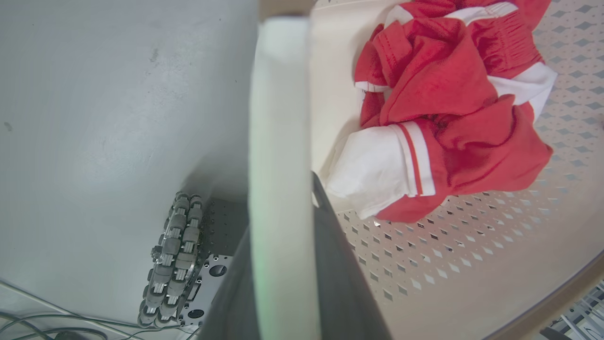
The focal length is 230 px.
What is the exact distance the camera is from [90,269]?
1.412 feet

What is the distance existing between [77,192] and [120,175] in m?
0.077

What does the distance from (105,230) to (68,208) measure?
0.229 ft

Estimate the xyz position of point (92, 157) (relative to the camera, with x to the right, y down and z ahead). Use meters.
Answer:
(-0.334, -0.009, 0.357)

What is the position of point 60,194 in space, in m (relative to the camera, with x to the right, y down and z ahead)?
(-0.399, 0.052, 0.364)

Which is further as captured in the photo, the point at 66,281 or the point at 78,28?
the point at 66,281

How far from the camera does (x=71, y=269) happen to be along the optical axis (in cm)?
42.0

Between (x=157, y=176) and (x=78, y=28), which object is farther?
(x=157, y=176)

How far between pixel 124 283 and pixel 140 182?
24.7 cm

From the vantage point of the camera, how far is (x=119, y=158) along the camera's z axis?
0.371 m

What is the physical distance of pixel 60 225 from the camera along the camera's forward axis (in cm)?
38.3

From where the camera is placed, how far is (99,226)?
405 millimetres

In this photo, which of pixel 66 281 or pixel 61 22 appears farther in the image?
pixel 66 281

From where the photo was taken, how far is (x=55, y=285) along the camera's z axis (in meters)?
0.423

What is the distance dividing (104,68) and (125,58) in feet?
0.110

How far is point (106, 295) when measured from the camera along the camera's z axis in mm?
464

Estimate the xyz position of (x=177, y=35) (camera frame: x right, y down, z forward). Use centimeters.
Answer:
(-17.1, -17.7, 31.3)

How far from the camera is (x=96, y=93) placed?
0.325 metres

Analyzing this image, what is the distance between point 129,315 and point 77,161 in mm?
380

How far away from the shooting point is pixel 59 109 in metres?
0.319
